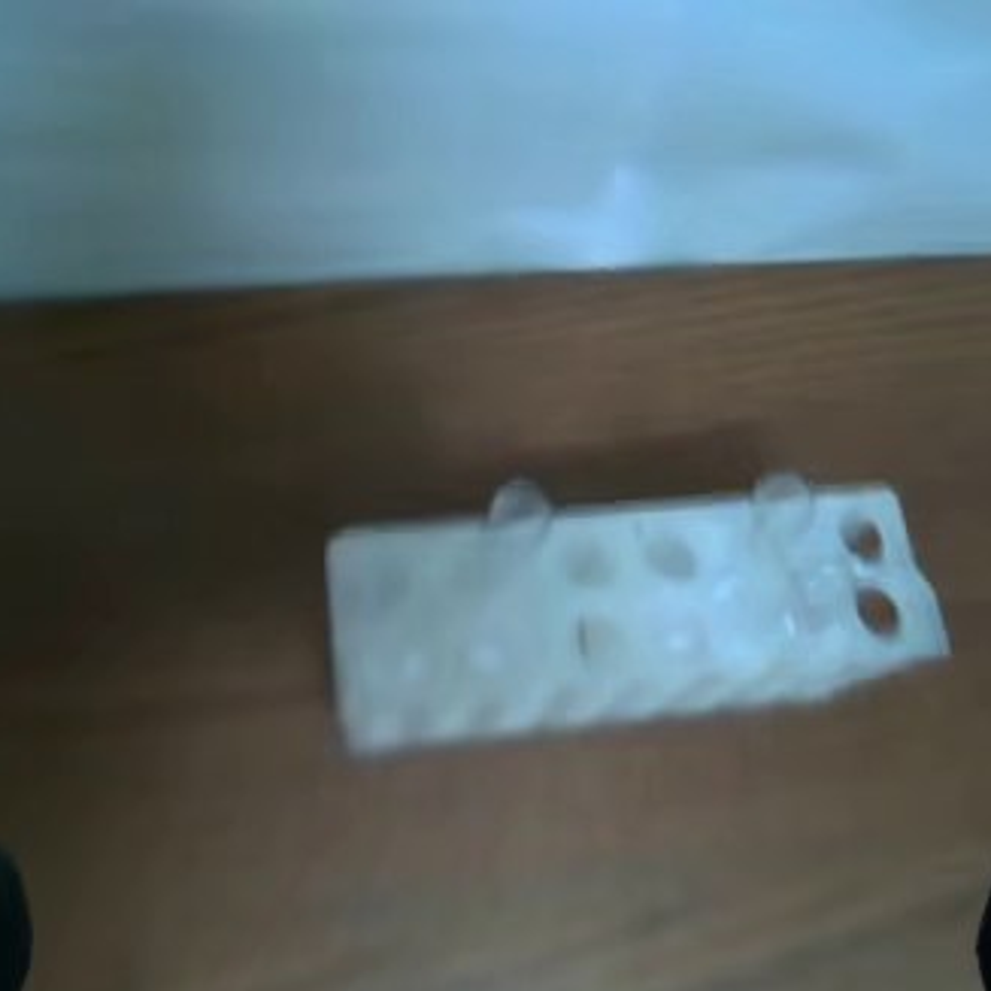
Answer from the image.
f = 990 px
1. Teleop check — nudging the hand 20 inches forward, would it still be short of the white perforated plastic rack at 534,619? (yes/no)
no
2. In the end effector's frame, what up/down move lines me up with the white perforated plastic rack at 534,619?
down by 2.8 inches
